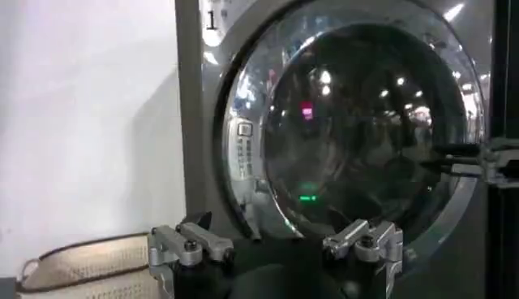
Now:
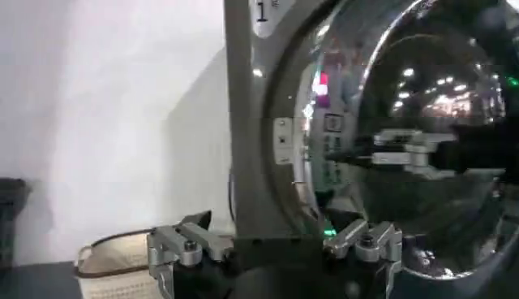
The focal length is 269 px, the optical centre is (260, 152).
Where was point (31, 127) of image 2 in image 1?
out of view
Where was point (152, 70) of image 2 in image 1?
[115, 74]
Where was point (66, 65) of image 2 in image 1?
[17, 66]
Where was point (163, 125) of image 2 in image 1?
[125, 131]
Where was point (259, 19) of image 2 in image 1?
[208, 27]
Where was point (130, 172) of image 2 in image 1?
[88, 179]
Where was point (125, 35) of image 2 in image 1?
[85, 37]
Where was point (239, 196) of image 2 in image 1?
[190, 201]
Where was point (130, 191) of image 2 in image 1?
[89, 199]
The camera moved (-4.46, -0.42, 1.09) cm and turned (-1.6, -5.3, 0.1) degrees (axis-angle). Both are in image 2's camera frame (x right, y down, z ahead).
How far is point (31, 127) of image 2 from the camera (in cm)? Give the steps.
In image 1: out of view, so can't triangulate
Estimated depth ≈ 118.8 cm
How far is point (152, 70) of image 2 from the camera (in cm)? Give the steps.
In image 1: (115, 74)
Lens distortion: small
Without the rotation = (115, 74) rotated by (1.6, 5.3, -0.1) degrees = (145, 70)
Parallax in x = 145 − 152 = -7 px, too small to triangulate
Estimated depth ≈ 123.8 cm
